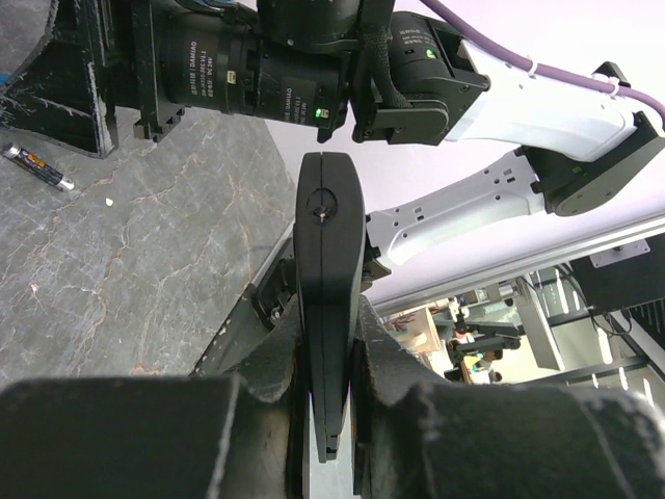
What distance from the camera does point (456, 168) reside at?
2.567 feet

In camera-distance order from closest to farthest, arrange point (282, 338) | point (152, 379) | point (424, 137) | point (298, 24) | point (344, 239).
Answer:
point (152, 379) < point (344, 239) < point (282, 338) < point (298, 24) < point (424, 137)

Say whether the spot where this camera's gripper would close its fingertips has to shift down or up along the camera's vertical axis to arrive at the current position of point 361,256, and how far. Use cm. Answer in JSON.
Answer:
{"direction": "up", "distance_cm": 1.8}

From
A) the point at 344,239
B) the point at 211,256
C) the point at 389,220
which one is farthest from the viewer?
the point at 389,220

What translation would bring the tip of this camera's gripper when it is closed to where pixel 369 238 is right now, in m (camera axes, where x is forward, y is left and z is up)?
(0.344, -0.039, 0.034)

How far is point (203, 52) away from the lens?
0.227 metres

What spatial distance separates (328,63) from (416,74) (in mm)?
53

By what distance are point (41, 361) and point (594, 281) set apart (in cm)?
104.1

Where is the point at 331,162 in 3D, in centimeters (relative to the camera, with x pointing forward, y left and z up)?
(8.3, 0.1, 1.8)

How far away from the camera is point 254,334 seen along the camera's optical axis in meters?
0.456

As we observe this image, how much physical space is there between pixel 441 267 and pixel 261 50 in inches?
27.81

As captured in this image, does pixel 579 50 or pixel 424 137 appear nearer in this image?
pixel 424 137

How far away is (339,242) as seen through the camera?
0.256 feet

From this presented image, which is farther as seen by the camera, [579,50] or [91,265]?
[579,50]

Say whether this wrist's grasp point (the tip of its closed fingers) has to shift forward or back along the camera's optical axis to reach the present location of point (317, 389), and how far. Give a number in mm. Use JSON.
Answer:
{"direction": "back", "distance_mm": 51}

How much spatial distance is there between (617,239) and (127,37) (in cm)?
87.2

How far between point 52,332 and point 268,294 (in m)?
0.273

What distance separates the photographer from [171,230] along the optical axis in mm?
380

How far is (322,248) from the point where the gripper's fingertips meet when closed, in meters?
0.074

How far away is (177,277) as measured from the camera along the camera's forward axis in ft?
1.201

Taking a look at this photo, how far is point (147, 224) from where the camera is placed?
351 millimetres

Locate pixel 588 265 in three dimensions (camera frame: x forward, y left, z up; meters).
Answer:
(0.947, -0.585, -0.036)

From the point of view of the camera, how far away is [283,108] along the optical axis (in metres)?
0.251

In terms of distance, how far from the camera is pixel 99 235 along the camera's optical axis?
0.978ft

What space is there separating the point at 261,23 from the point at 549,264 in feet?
2.559

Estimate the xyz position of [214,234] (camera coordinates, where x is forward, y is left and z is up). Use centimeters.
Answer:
(45.0, 13.8, 1.8)

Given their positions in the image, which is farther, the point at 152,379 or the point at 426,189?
the point at 426,189
